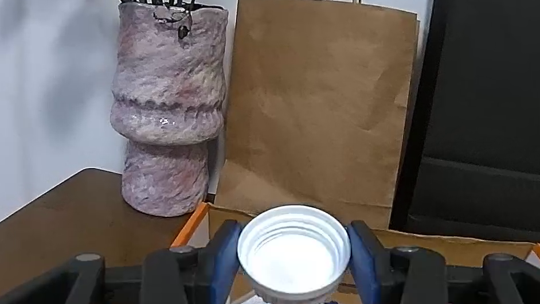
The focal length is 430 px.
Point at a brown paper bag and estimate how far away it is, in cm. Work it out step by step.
Position in the image: (318, 116)
Edge pixels: (232, 63), (409, 83)
Size in pixels = √((409 − 232)² + (83 − 63)²) = 178 px
Physical size ≈ 20.3 cm
Distance = focal length × physical size ÷ size in pixels = 430 × 20.3 ÷ 178 = 49.0 cm
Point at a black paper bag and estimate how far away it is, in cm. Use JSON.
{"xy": [521, 120], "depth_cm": 39.0}
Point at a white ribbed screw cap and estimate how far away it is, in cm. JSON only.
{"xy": [292, 261], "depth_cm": 12.7}
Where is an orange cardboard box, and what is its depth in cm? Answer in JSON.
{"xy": [191, 228], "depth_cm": 33.2}
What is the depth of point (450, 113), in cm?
40.0
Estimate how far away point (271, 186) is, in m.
0.491
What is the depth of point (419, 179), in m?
0.416
